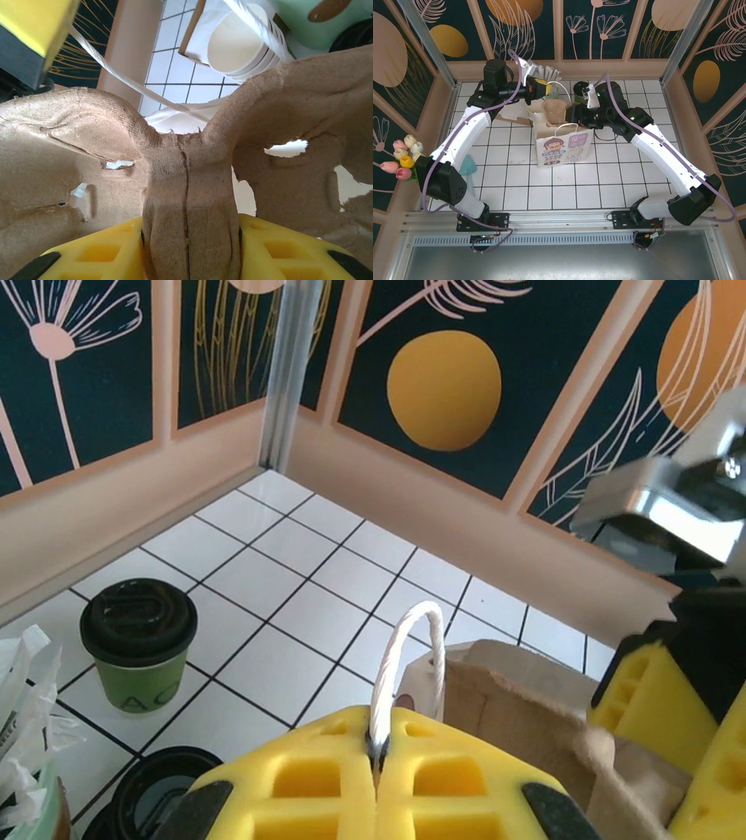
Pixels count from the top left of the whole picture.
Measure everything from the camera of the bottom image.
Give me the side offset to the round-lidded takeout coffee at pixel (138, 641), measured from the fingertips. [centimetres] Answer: left by 18.2
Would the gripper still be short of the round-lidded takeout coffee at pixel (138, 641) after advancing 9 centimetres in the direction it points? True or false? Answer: true
